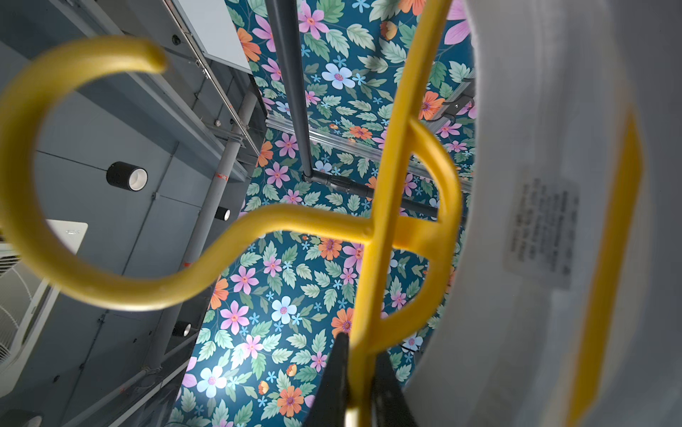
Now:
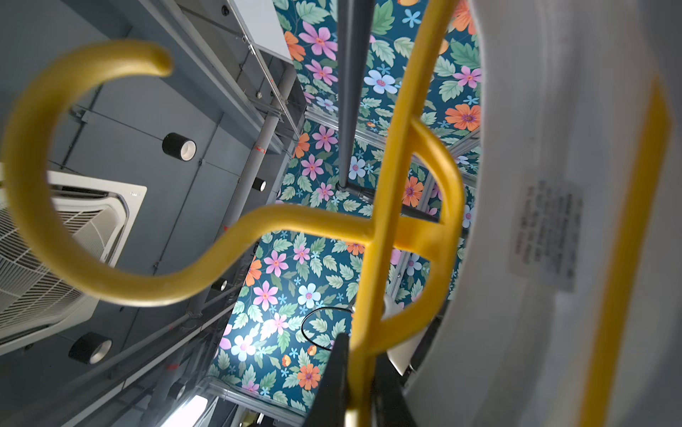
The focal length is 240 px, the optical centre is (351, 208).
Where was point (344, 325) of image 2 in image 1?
[324, 336]
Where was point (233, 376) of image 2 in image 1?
[201, 418]
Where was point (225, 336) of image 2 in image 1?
[189, 372]
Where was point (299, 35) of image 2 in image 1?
[253, 31]
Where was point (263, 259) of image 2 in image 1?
[230, 277]
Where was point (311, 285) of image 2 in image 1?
[286, 298]
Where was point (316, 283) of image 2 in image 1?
[290, 295]
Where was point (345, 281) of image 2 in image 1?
[322, 288]
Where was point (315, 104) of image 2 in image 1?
[275, 110]
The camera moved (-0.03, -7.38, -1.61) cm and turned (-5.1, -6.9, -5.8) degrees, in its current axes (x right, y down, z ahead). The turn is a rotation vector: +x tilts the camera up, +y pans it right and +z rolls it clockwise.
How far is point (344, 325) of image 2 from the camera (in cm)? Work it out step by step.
In image 1: (324, 336)
Lens distortion: small, but non-square pixels can throw off triangulation
Depth: about 89.6 cm
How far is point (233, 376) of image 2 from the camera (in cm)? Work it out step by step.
In image 1: (201, 418)
Lens distortion: small, but non-square pixels can throw off triangulation
Depth: about 85.9 cm
